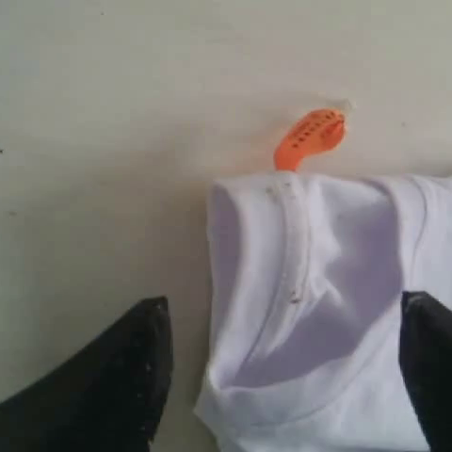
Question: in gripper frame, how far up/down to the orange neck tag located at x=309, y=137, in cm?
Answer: The gripper should go 3.3 centimetres up.

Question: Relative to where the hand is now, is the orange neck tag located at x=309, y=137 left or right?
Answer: Looks like right.

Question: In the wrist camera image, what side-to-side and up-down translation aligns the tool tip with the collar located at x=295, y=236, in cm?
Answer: You'd go 0.4 centimetres right and 1.0 centimetres up.

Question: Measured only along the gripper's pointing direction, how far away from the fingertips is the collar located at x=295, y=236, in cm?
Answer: Approx. 3.4 centimetres.

